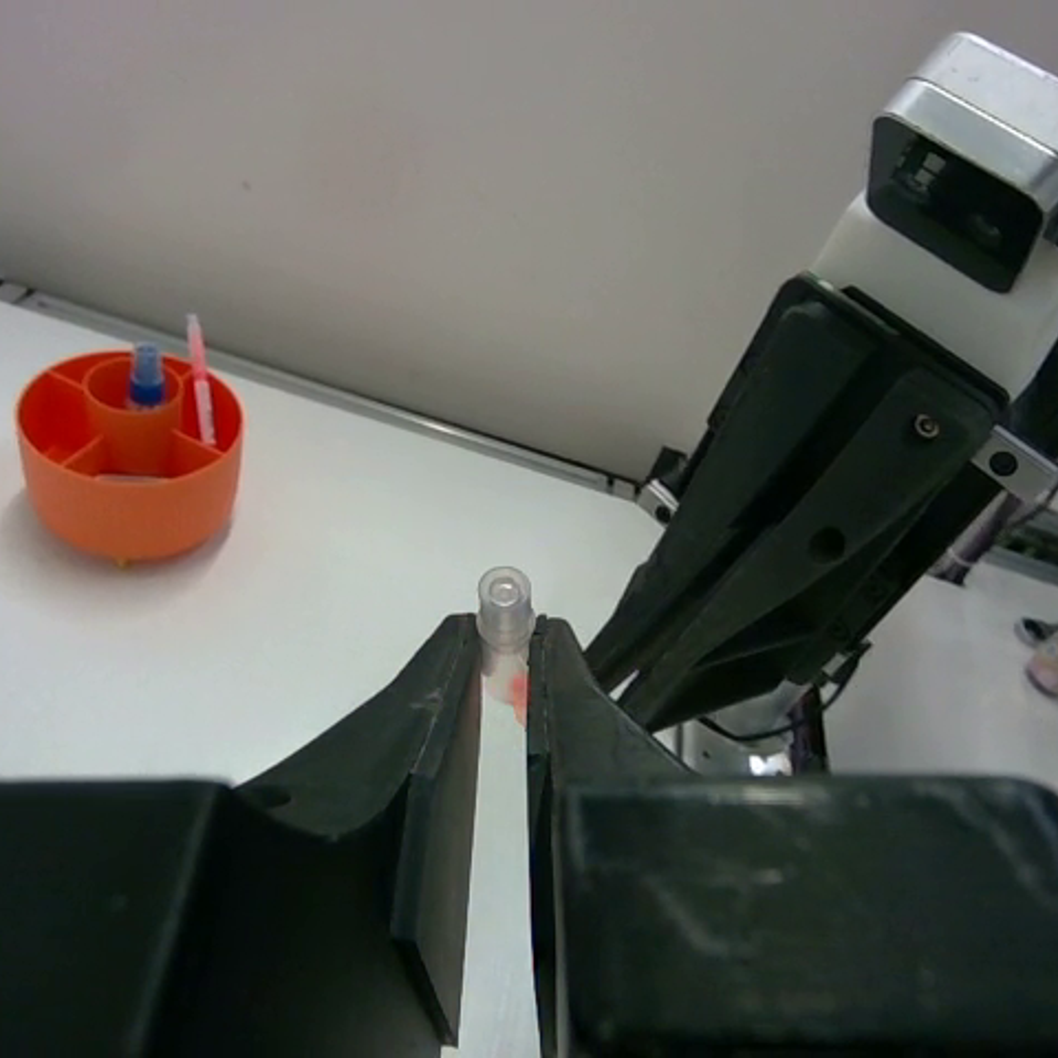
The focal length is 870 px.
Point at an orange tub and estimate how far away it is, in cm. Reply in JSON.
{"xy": [126, 483], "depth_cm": 56.4}
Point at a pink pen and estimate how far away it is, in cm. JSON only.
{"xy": [195, 331], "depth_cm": 64.0}
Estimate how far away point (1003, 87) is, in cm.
16.9
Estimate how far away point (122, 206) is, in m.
0.808
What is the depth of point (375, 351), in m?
0.882
